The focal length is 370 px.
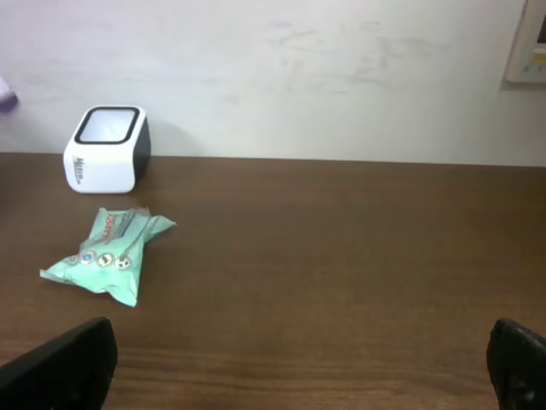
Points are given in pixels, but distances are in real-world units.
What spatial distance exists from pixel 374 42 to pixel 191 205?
1.148 ft

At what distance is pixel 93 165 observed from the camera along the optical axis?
0.499m

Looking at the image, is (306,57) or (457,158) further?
(457,158)

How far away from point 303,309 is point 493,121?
47.3 cm

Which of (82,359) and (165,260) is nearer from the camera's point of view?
(82,359)

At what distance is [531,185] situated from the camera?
55.1 cm

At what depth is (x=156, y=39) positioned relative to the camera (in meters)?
0.547

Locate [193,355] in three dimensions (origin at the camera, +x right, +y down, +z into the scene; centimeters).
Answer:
(-6.1, 11.7, 29.0)

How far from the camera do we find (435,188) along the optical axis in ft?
1.763

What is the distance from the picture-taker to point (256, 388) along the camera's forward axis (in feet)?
0.868

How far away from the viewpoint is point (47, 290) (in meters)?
0.355

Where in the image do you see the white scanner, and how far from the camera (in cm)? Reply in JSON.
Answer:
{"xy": [107, 148], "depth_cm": 49.8}

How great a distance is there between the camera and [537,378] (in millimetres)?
72

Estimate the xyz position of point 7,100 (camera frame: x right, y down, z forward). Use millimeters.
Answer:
(-201, -79, 291)

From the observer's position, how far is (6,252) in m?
0.406

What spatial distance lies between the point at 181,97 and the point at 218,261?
0.315 meters

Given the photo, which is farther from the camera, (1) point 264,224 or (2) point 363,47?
(2) point 363,47

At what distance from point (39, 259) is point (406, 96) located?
53.2 cm
